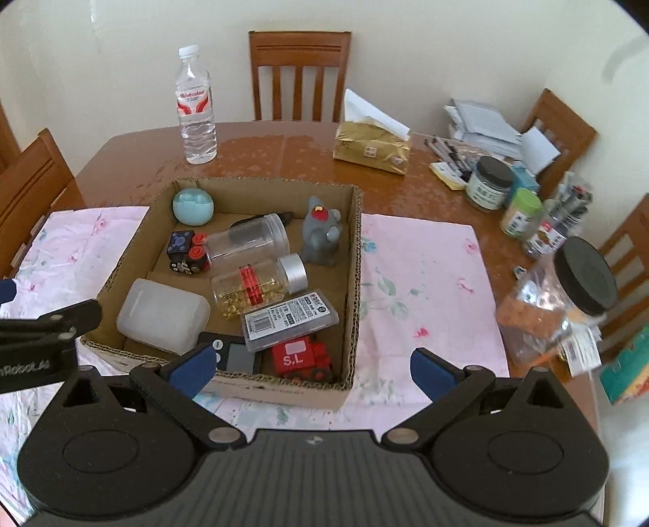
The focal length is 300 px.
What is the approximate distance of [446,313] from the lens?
13.35 inches

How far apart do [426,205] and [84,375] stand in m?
0.48

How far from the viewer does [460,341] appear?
1.039ft

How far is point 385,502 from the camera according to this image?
0.04 meters

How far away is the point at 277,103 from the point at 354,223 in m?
1.00

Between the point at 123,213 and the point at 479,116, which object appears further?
the point at 479,116

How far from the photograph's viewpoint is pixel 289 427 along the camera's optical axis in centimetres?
26.1

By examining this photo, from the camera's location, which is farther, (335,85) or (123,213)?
(335,85)

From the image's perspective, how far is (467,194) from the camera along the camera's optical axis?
18.31 inches

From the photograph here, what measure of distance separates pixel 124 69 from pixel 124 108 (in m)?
0.21

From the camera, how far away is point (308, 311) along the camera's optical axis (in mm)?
281

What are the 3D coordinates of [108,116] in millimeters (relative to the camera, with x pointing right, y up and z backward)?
(-1042, 821, -1096)

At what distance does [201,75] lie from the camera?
381 mm

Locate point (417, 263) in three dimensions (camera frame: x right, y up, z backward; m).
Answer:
(0.136, 0.020, -0.382)

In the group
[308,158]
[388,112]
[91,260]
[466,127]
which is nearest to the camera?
[91,260]

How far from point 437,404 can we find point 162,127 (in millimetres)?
1560

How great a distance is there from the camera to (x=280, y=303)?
302mm

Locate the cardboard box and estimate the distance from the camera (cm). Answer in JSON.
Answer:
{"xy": [355, 260], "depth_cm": 28.6}
